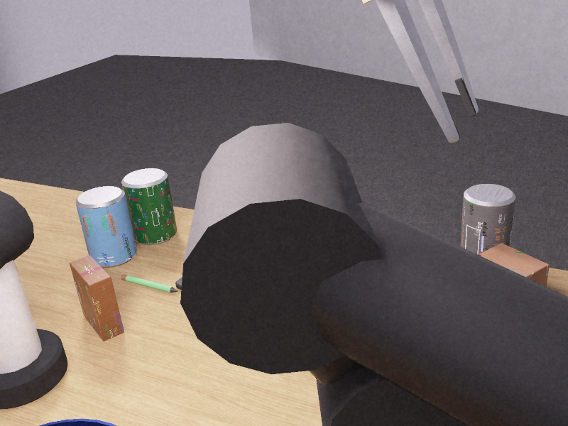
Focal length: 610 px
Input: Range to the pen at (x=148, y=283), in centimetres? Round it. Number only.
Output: 88
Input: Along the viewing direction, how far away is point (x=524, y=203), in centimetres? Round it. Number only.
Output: 275
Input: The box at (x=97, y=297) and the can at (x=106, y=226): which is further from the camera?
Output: can
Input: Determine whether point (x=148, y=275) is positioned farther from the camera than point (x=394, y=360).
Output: yes
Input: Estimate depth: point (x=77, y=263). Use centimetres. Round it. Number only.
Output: 79
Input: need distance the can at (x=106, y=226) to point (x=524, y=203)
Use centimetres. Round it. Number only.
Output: 228
